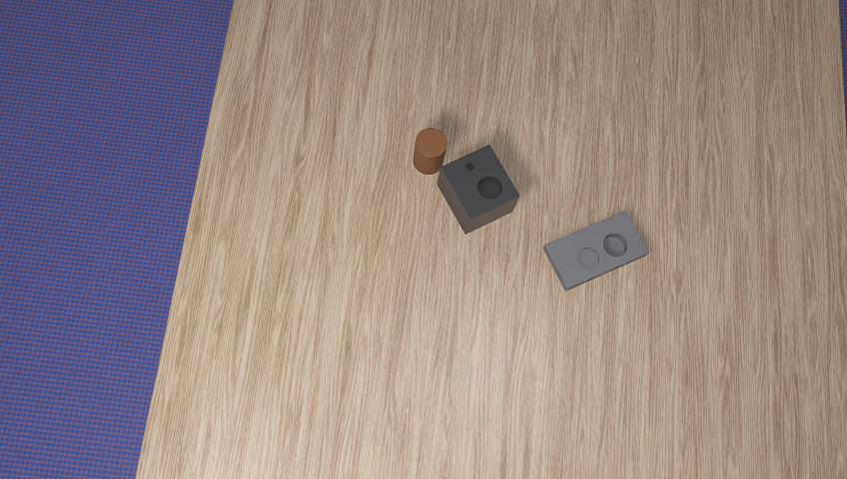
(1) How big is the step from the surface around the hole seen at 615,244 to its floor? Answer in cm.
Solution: 1.4
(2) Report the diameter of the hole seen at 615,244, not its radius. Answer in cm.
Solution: 3.0
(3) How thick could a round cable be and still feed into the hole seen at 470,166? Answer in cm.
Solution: 1.0
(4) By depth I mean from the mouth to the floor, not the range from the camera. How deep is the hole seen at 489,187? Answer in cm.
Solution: 1.9
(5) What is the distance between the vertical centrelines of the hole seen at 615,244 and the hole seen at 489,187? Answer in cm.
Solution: 16.7
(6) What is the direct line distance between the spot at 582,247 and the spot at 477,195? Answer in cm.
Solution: 14.6
